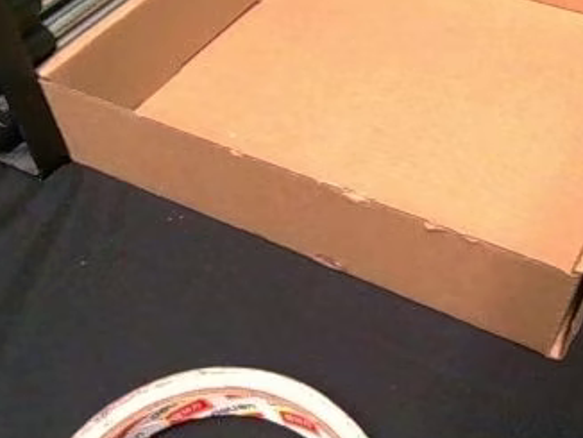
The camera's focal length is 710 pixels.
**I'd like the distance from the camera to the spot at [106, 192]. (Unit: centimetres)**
Approx. 27.1 cm

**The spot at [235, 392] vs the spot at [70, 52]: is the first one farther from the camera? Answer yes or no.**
No

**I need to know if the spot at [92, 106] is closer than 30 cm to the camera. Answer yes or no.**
Yes

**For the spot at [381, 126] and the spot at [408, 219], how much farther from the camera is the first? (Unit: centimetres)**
Approx. 8.5 cm

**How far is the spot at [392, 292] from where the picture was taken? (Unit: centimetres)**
Approx. 22.7 cm

